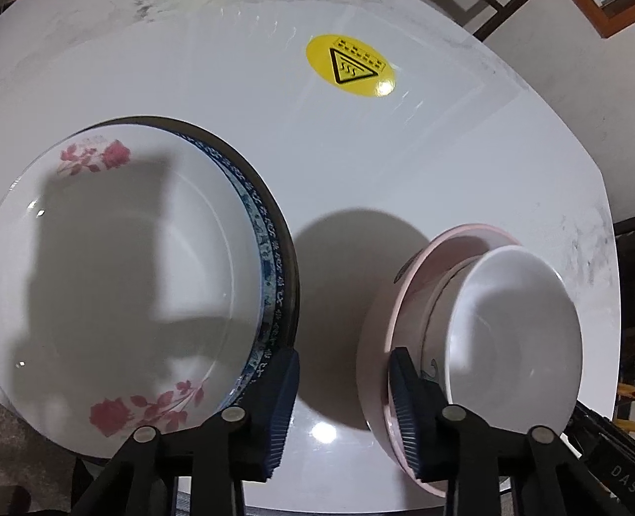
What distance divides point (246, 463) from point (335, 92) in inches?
10.62

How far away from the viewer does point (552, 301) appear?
13.9 centimetres

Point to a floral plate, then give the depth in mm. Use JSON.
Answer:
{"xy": [115, 282], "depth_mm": 146}

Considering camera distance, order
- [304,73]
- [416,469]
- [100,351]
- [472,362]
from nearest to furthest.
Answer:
[416,469] → [100,351] → [472,362] → [304,73]

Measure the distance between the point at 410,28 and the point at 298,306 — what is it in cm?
41.3

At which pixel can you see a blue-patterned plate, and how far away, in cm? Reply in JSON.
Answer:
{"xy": [268, 258], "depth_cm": 16.6}

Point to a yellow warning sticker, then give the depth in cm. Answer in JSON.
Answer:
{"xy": [350, 64], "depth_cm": 26.1}

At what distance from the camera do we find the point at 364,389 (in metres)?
0.127

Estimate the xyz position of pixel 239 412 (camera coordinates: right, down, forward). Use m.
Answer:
(-0.023, 0.042, 0.076)

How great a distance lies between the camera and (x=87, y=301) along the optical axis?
13.6cm

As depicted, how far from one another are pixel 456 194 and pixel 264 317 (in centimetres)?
21.1

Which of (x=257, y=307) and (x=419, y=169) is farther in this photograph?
(x=419, y=169)

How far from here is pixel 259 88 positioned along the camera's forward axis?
0.718 ft

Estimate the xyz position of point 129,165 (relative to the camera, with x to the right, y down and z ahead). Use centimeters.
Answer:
(-10.9, -5.4, 14.7)

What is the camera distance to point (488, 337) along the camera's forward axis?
0.549 ft

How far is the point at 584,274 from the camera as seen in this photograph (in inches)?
13.53

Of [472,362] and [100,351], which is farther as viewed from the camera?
[472,362]

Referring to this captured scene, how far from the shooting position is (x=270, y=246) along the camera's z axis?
0.166 metres

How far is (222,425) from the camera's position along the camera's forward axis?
0.070 metres

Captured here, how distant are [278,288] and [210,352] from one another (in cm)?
5.1
